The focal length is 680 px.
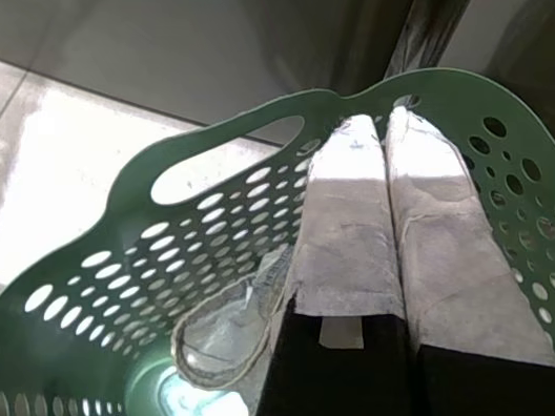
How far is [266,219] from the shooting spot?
1.748 feet

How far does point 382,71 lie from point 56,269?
0.986ft

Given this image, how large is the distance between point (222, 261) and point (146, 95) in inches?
9.02

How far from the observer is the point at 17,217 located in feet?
2.323

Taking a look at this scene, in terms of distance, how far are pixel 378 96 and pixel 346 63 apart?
4.49 inches

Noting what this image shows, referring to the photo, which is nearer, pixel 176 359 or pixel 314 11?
pixel 314 11

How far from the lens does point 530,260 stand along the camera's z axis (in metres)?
0.501

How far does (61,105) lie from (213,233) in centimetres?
33.1

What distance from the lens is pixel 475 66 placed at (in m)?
0.440

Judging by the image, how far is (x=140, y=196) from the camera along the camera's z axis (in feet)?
1.314

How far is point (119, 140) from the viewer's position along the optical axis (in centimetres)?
73.7

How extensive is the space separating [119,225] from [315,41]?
216 mm

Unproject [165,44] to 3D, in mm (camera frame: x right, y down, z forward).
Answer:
(-95, -143, 601)

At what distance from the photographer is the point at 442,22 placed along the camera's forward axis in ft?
1.446

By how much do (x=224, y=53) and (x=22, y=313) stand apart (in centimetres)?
27.4

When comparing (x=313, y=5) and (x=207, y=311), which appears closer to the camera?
(x=313, y=5)

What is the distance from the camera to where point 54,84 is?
0.755 metres

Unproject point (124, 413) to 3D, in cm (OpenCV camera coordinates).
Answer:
(-13.2, 18.2, 62.8)

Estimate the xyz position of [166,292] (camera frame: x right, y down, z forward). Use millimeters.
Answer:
(-85, 68, 559)

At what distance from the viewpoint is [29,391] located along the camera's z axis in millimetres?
450
